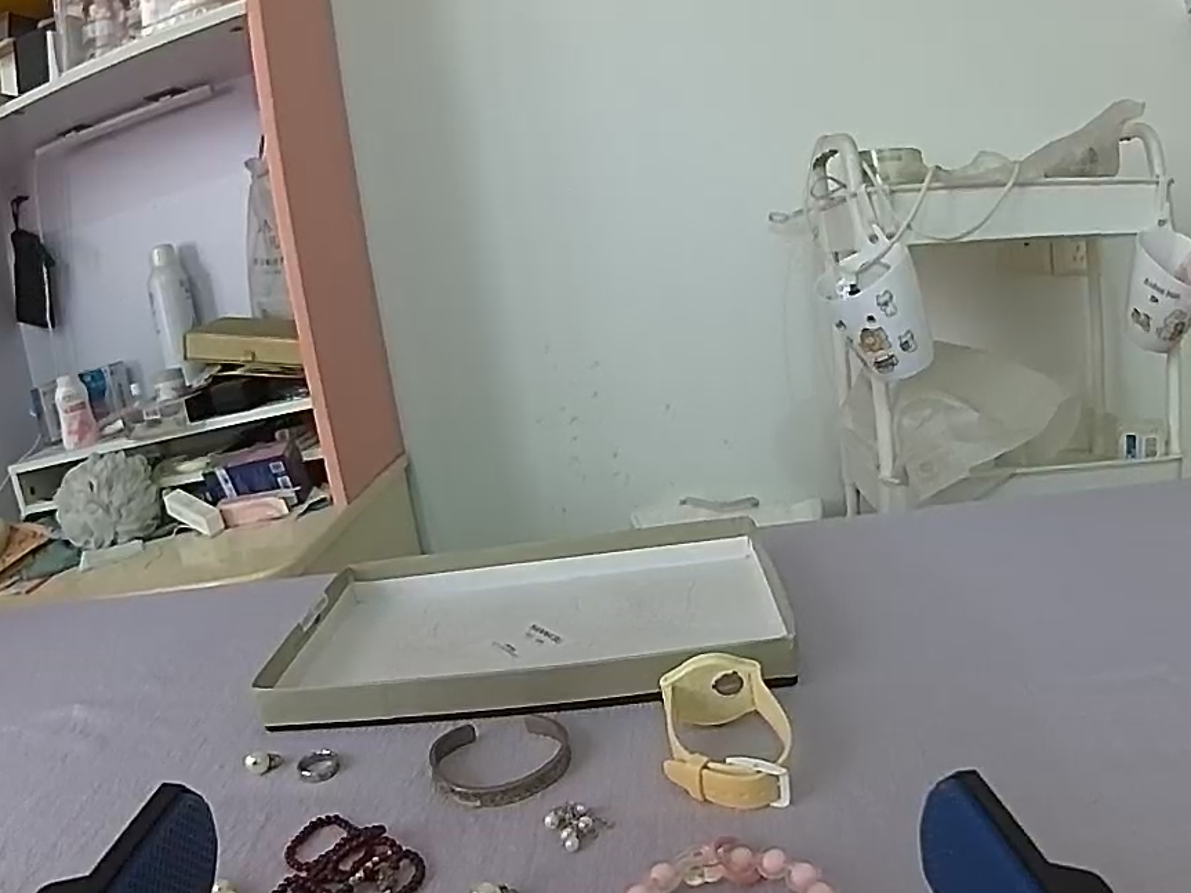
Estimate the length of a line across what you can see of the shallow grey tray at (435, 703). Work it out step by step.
Actual span ≈ 31.6 cm
Edge pixels: (270, 656), (787, 598)
Span in pixels = √((787 − 270)² + (656 − 598)²) = 520 px
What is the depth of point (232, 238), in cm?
105.2
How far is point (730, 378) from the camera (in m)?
1.090
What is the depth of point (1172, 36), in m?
0.850
